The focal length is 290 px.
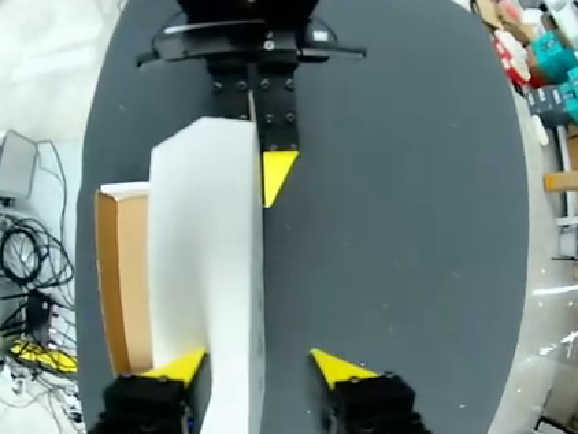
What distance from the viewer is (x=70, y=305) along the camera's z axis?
76.6 centimetres

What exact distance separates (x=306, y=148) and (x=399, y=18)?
31.6cm

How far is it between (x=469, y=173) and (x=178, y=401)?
1.438 ft

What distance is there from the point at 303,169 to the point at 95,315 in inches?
10.82

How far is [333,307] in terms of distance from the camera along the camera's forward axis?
0.974ft

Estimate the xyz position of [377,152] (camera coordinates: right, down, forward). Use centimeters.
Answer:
(10.6, -7.7, 32.6)

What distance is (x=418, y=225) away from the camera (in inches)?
13.02

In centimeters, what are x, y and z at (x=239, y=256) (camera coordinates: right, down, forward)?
(-2.1, 1.7, 12.1)

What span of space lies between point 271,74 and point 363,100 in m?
0.21

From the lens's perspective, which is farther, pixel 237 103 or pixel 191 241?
pixel 237 103

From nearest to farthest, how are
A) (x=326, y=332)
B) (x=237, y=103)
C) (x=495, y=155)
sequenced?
(x=237, y=103), (x=326, y=332), (x=495, y=155)

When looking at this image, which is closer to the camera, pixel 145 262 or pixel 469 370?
pixel 145 262

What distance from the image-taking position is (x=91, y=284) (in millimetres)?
242

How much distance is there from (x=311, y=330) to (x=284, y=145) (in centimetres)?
21.0

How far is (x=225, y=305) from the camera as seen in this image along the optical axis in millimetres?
121

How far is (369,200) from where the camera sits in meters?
0.32

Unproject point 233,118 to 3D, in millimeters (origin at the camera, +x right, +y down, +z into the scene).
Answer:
(-30, -56, 154)

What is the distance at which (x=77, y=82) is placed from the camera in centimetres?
92.2

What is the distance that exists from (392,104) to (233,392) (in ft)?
1.18

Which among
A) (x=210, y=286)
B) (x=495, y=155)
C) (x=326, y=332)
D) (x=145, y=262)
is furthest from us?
(x=495, y=155)

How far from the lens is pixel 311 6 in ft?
0.40

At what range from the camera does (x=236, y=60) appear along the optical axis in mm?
143

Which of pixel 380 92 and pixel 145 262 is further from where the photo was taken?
pixel 380 92
